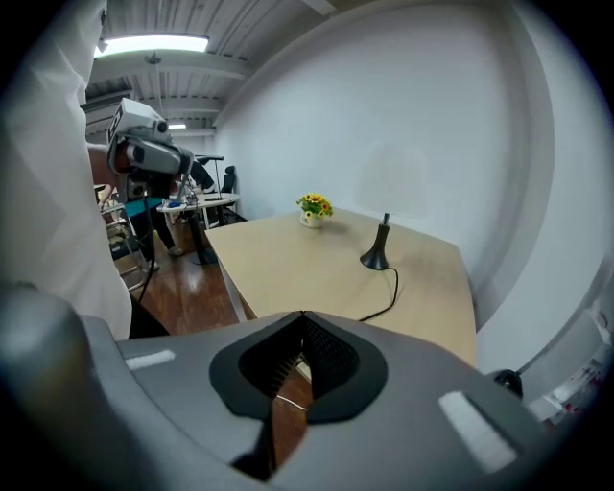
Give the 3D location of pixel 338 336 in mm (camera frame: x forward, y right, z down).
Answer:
(77, 18, 57)

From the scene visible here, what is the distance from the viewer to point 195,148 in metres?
3.259

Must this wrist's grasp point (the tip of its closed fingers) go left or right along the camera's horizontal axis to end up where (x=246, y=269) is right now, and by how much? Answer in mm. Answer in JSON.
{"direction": "left", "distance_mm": 167}

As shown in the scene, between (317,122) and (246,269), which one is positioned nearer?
(246,269)

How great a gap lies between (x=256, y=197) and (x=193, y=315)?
1.800m

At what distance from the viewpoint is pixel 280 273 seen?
1.244ft

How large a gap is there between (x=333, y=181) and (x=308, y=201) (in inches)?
24.20

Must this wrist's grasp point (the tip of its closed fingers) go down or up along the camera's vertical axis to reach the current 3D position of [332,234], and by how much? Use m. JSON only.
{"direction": "up", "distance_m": 0.085}

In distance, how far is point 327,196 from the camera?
1222 millimetres

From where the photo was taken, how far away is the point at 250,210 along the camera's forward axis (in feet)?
8.005

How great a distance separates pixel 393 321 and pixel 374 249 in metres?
0.232

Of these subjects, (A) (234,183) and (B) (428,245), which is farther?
(A) (234,183)

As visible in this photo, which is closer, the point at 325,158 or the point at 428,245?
the point at 428,245

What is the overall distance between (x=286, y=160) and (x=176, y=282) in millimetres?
1750

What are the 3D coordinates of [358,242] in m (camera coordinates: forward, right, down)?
(0.594, 0.213, 0.003)

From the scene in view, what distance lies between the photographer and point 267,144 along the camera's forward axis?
162.5 centimetres

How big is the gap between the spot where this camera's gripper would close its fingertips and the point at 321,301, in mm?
212

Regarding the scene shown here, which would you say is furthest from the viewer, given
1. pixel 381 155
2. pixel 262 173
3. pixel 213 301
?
pixel 262 173

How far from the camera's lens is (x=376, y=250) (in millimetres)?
427

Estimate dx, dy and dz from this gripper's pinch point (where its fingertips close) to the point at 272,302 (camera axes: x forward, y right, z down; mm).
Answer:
(182, -68, 77)

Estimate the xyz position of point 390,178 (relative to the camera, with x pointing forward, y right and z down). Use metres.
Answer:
(0.277, 0.181, -0.137)

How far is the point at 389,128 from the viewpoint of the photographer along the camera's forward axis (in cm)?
71.0

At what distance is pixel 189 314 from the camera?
34.71 inches

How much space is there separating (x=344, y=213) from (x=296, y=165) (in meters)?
0.773

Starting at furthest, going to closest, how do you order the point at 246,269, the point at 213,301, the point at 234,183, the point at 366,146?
the point at 234,183
the point at 213,301
the point at 366,146
the point at 246,269

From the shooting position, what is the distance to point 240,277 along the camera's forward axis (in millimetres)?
351

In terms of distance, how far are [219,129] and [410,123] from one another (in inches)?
168.36
